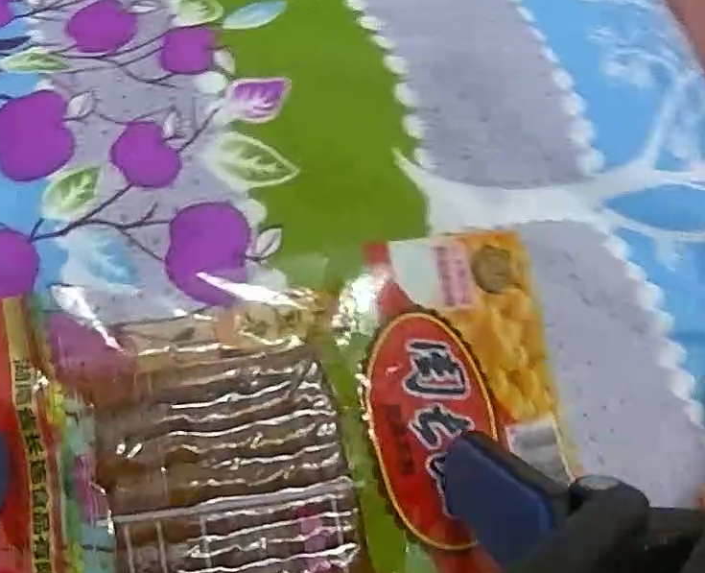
**How far does pixel 447,242 lie from the point of view of this shot? In centimetres, please.**
17.6

**What's the depth to pixel 412,552? In centimetres, please.**
14.4

**What's the distance to pixel 120,202 from the camera position? In centimetres, please.**
15.8

**distance camera pixel 372,172
In centimetres, please.**
17.8

